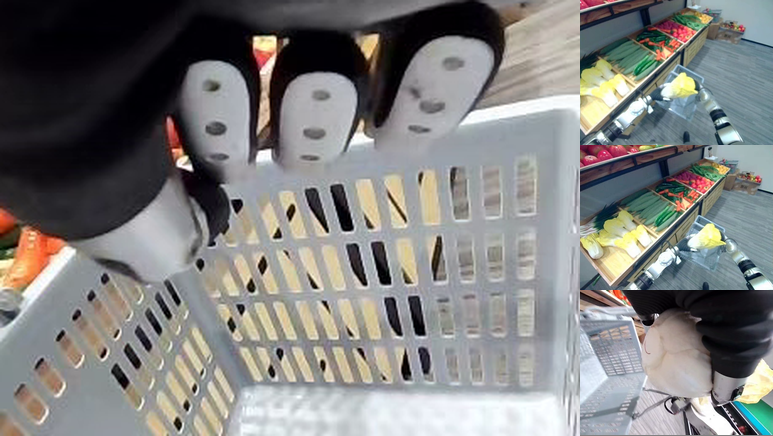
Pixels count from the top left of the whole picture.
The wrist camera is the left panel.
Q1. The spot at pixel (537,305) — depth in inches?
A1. Around 11.7 inches

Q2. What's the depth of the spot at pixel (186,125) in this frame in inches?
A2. Around 3.4 inches

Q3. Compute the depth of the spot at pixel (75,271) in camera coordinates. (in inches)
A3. Around 10.1 inches

